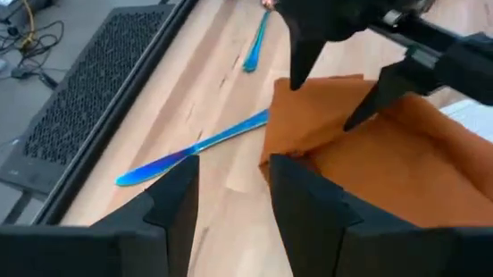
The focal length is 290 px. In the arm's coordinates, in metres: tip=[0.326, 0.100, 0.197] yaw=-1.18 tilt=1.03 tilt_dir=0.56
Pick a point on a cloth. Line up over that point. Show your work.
Cloth: pixel (410, 162)
Spot straight below the gripper: (279, 270)
Offset right in the image: about 0.129 m
Offset up in the image: about 0.074 m
Image right, in the arm's axes = (cos(yaw), sin(yaw)) = (cos(-1.18), sin(-1.18)) = (0.381, -0.925)
Image up, in the arm's axes = (-sin(yaw), cos(yaw)) = (0.925, 0.381)
Move = offset right * image right + offset up * image up = 0.129 * (0.381, -0.925) + 0.074 * (0.925, 0.381) = (0.118, -0.091) m
Goal = tip + move = (0.326, 0.100) + (0.118, -0.091) = (0.444, 0.009) m
Distance to move = sqrt(0.118^2 + (-0.091)^2) = 0.149 m
Lined up already (within 0.02 m)? 0.149 >= 0.02, so no
